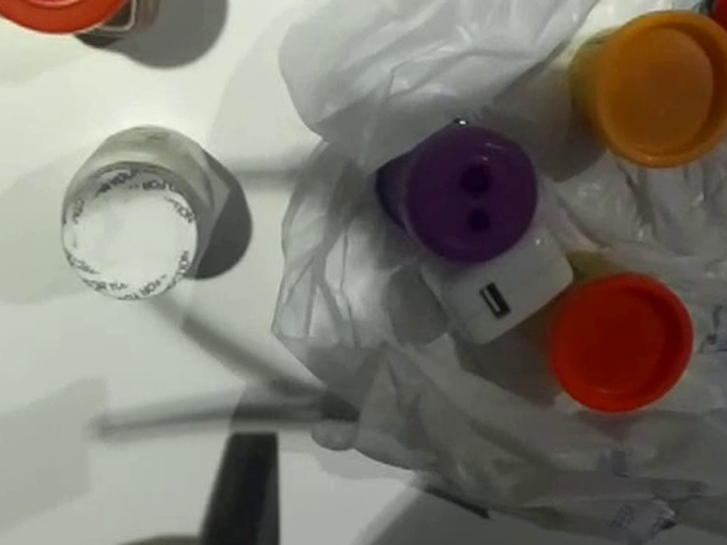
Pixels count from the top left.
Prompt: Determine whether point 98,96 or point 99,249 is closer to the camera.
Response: point 99,249

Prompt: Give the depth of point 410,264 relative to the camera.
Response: ~0.405m

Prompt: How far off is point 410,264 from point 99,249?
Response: ~0.131m

